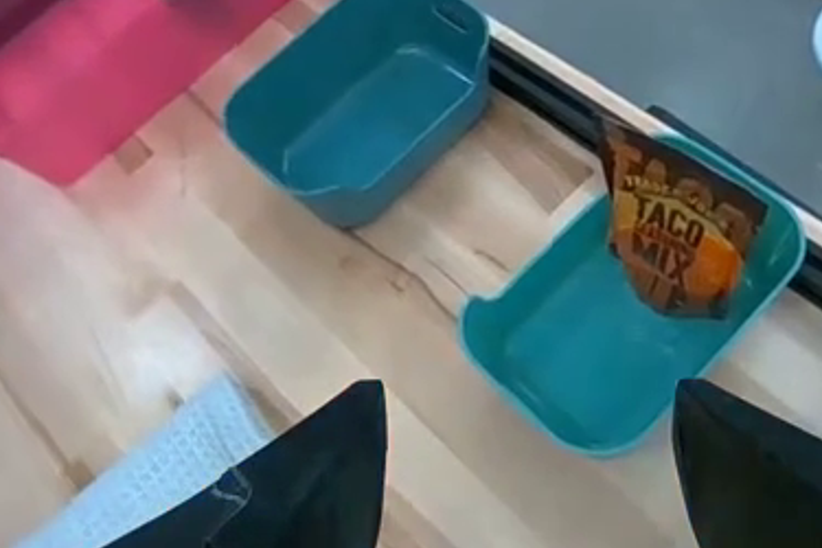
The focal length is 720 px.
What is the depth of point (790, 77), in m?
1.424
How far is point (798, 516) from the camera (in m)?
0.073
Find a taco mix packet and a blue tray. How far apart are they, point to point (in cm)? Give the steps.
Taco mix packet: pixel (685, 215), depth ≈ 30.6 cm
Blue tray: pixel (362, 101), depth ≈ 47.4 cm
Offset in the image plane ≈ 19.1 cm
Depth offset = 47.4 - 30.6 = 16.8 cm
Distance = √(offset in the image plane² + depth offset²) = √(19.1² + 16.8²) = 25.4 cm
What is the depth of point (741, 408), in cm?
9.4
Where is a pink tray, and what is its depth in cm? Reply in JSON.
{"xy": [40, 36], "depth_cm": 56.6}
